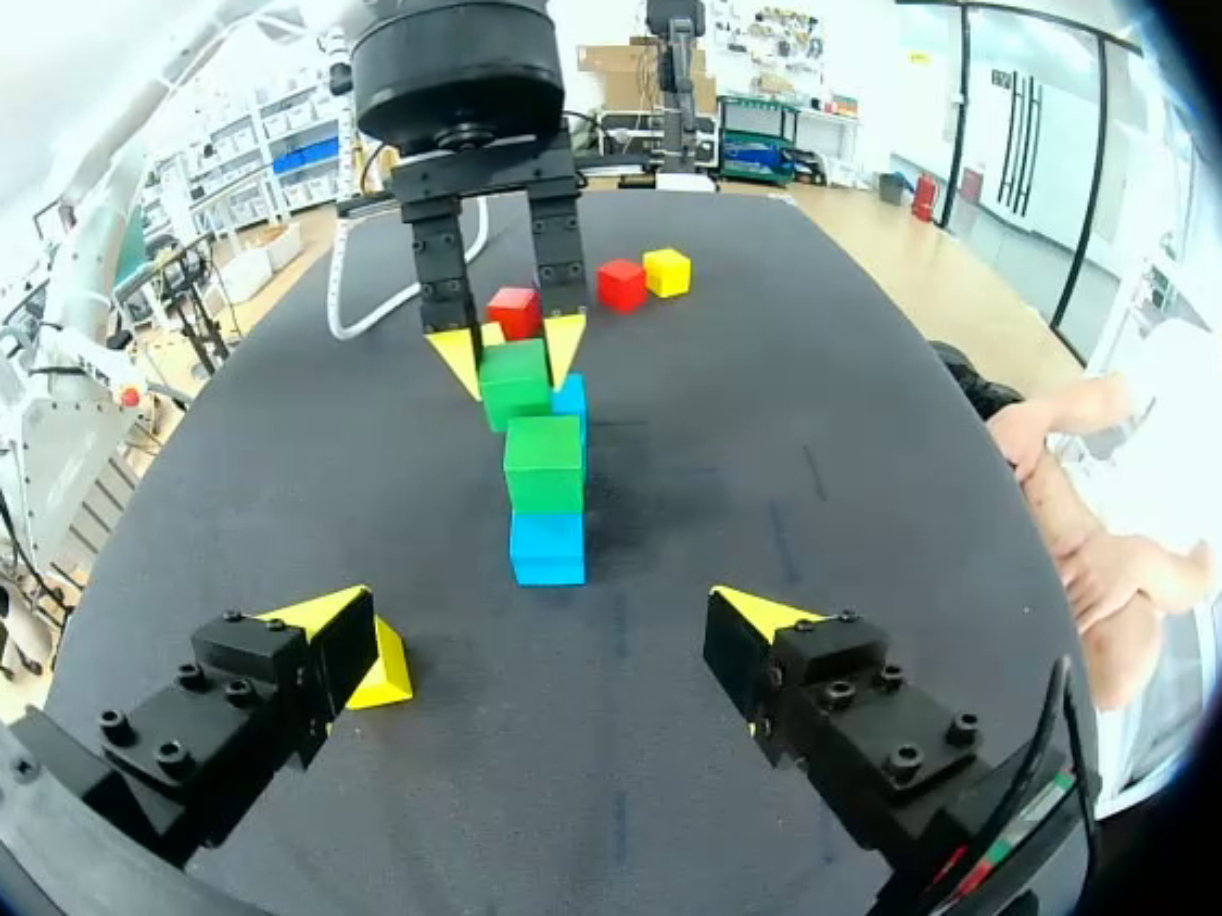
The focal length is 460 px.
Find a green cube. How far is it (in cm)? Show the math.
Position in the image: (545, 465)
Opposite edges: (543, 417), (543, 513)
Size in pixels = 513 − 417 = 96 px
Actual size ≈ 3.9 cm
Distance = focal length × actual size / size in pixels = 460 × 3.9 / 96 = 18.7 cm
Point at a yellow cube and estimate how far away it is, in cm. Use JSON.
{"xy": [665, 265], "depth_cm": 35.3}
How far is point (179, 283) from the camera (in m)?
1.130
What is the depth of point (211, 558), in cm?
21.6
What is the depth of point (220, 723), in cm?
4.2
